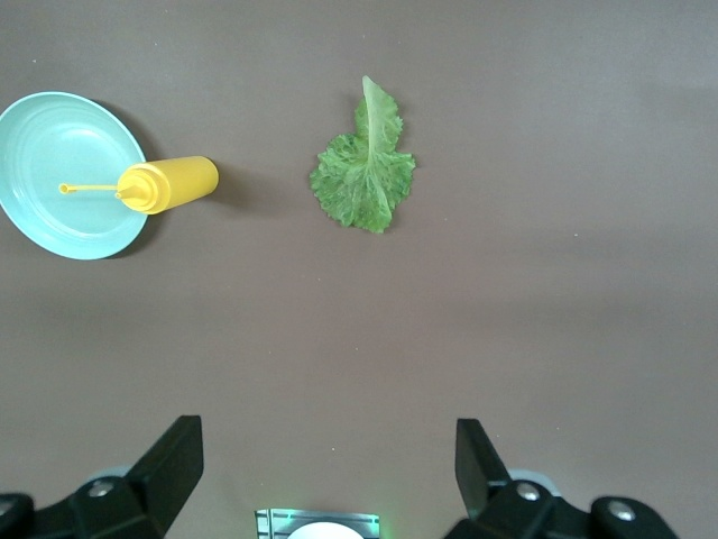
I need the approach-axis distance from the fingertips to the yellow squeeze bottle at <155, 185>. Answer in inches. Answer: About 9.7 in.
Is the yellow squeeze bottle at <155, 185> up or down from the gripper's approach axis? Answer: Go up.
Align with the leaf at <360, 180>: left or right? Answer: Right.
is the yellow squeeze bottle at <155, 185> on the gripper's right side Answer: No.
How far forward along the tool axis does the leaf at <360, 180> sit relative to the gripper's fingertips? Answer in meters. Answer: That'd be 0.367 m.
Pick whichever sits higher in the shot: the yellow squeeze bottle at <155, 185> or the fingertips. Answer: The yellow squeeze bottle at <155, 185> is higher in the shot.
